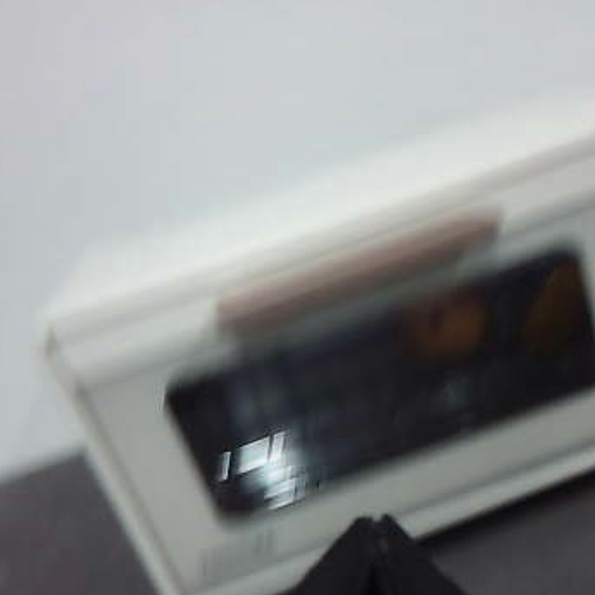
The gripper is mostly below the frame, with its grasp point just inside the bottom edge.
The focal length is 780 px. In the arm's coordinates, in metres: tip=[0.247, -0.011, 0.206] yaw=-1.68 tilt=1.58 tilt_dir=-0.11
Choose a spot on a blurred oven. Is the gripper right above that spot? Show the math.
Blurred oven: at (380, 211)
Spot straight below the gripper: below the picture
Offset right in the picture ≈ 0.009 m
Offset up in the picture ≈ 0.260 m
Picture right, in the arm's axes = (cos(yaw), sin(yaw)) = (cos(-1.68), sin(-1.68)) = (-0.109, -0.994)
Picture up, in the arm's axes = (-sin(yaw), cos(yaw)) = (0.994, -0.109)
Move = offset right × picture right + offset up × picture up = 0.009 × (-0.109, -0.994) + 0.260 × (0.994, -0.109) = (0.257, -0.037) m
Target = tip + move = (0.247, -0.011) + (0.257, -0.037) = (0.504, -0.048) m
Distance to move = √(0.257² + (-0.037)²) = 0.260 m
Lined up (within 0.02 m)? 0.260 ≥ 0.02, so no
